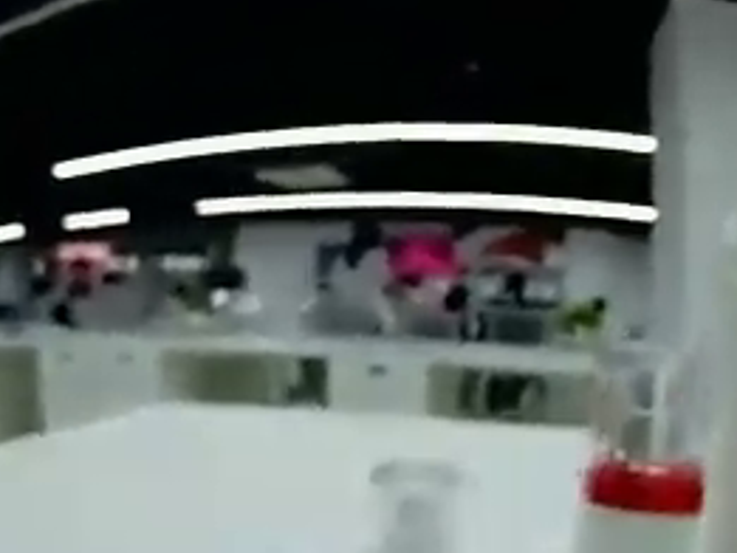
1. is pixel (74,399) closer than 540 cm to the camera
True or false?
True
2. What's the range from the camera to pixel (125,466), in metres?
0.600 m
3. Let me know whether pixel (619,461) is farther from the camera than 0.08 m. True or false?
True
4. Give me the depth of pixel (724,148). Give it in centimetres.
250.5 cm
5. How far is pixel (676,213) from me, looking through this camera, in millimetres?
2683 mm
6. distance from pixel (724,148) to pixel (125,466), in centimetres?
287.8 cm
